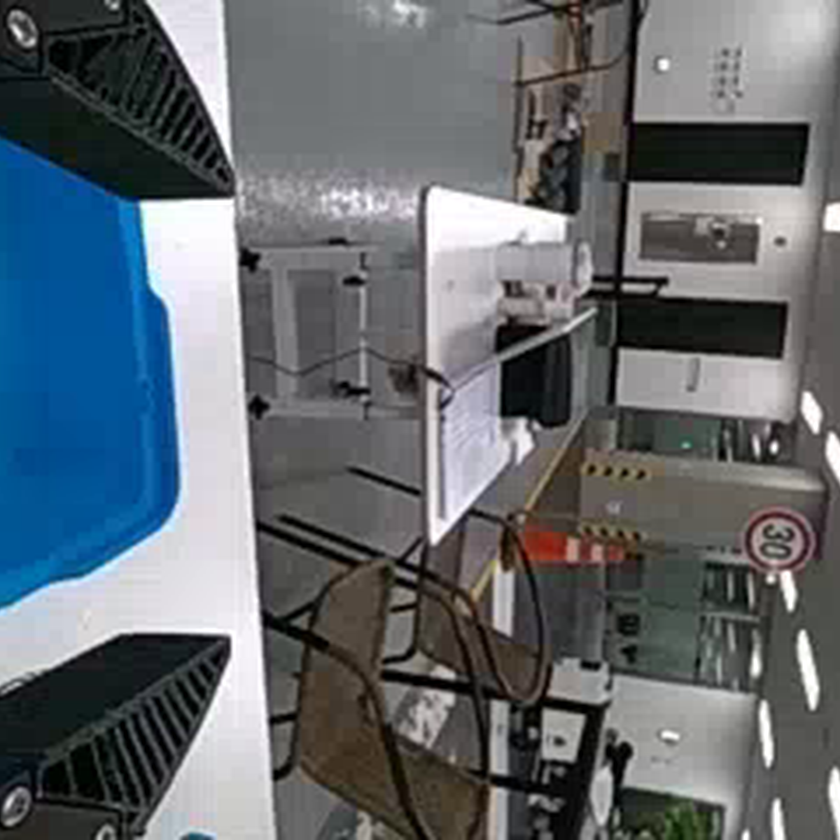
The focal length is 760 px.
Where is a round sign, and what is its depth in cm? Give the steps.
Location: (782, 540)
Edge pixels: (743, 540), (817, 540)
Apparent size = 817 - 743 = 74 px
Real size: about 46.9 cm
Depth = focal length * real size / apparent size = 760 * 46.9 / 74 = 481.7 cm
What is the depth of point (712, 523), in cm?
838.0
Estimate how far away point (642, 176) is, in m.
9.771
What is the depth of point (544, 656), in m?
2.472
